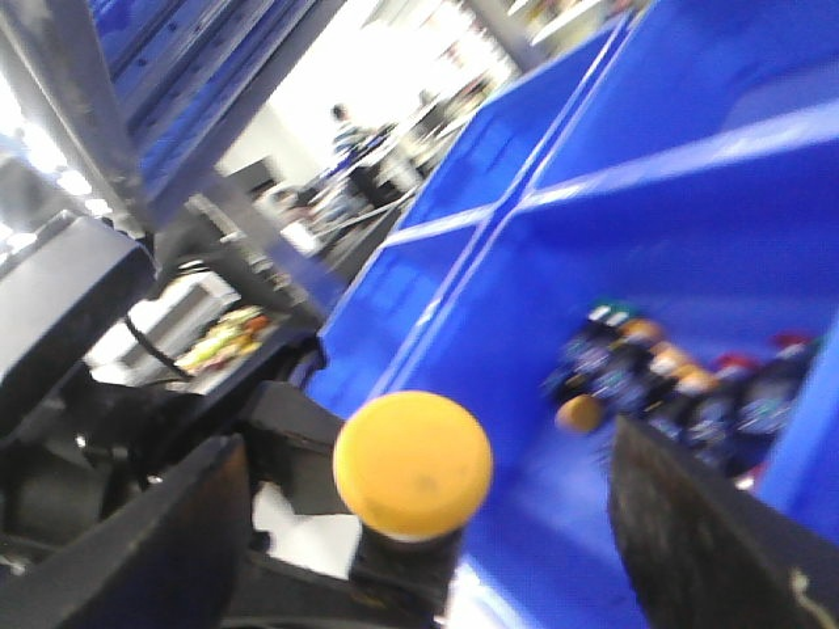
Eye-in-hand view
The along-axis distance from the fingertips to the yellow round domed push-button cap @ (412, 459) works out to 3.3 centimeters.
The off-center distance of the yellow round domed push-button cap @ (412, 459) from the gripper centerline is 0.3 centimeters left.
